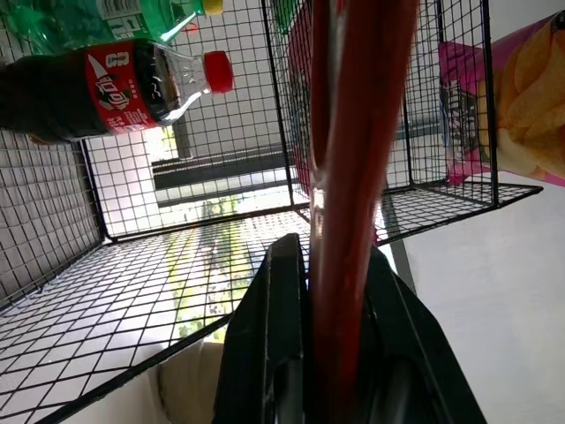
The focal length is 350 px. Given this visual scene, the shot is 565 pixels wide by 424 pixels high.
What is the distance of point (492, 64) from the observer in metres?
0.249

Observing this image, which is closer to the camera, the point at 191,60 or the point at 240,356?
the point at 240,356

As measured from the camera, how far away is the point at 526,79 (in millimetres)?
229

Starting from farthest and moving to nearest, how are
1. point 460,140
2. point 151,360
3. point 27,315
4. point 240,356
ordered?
1. point 460,140
2. point 27,315
3. point 151,360
4. point 240,356

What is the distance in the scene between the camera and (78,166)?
0.311 meters

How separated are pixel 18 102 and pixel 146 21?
0.344 ft

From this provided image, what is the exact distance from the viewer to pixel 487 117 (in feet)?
0.850

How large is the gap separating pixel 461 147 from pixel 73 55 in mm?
304

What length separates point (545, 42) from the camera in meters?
0.218

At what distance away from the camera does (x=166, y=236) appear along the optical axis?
1.156ft

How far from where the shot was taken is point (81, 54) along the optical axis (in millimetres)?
212

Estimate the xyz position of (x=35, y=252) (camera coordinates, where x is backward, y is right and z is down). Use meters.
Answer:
(-0.231, -0.166, 0.028)

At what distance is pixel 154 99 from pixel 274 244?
0.585 feet

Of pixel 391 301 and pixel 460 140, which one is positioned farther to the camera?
pixel 460 140

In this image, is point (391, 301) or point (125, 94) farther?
point (125, 94)

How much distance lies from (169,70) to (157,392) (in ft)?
1.184

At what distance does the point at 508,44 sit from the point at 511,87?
0.035m

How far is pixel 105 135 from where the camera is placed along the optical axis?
23.9 cm

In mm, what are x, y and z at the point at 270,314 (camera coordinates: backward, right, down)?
(-66, -2, 20)

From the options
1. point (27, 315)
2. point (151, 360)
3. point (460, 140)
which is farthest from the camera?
point (460, 140)

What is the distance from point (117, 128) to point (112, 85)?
30mm

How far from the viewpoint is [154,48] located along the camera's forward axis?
0.223 m

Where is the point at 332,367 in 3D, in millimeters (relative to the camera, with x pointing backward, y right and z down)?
(-61, 9, 28)
